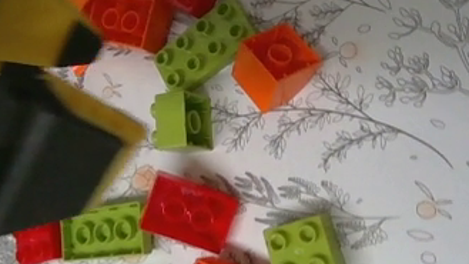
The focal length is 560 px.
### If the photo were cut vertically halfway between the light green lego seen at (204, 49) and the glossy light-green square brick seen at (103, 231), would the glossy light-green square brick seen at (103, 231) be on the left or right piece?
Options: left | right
left

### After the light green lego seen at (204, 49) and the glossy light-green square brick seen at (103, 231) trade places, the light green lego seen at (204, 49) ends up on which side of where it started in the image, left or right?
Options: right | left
left

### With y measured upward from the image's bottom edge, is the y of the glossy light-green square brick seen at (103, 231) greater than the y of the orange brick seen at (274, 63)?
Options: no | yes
no

